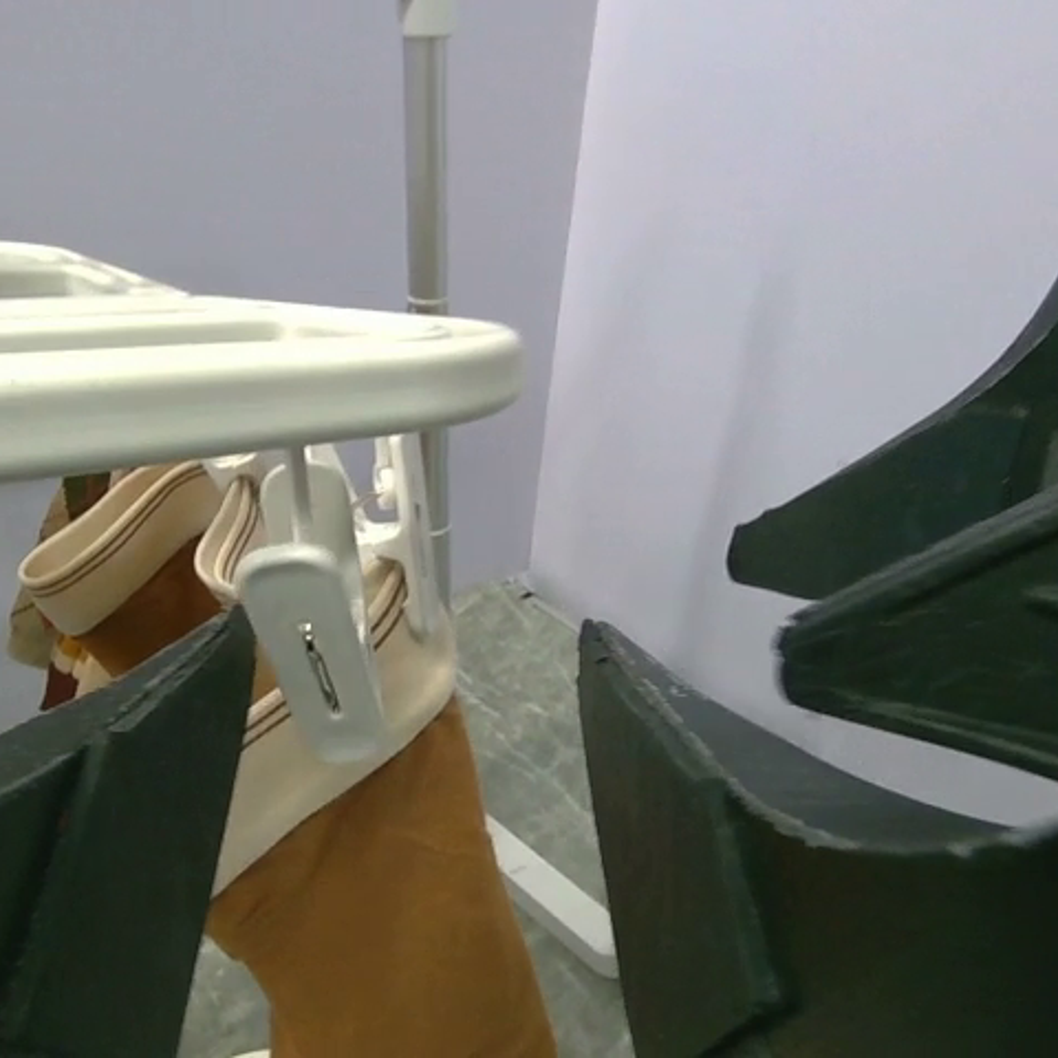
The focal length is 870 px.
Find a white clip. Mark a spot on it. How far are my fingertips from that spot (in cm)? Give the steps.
Where the fingertips would meet: at (414, 637), depth ≈ 14.9 cm
White clip: at (303, 583), depth ≈ 13.2 cm
Forward = object depth − fingertip depth = 13.2 − 14.9 = -1.7 cm
Right of the fingertips ≈ -1.6 cm
Down from the fingertips ≈ -1.0 cm
Straight-line distance = √(forward² + right² + down²) = √((-1.7)² + (-1.6)² + (-1.0)²) = 2.5 cm
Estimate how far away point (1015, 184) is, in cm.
51.2
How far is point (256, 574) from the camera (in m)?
0.131
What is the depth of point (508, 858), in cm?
59.5
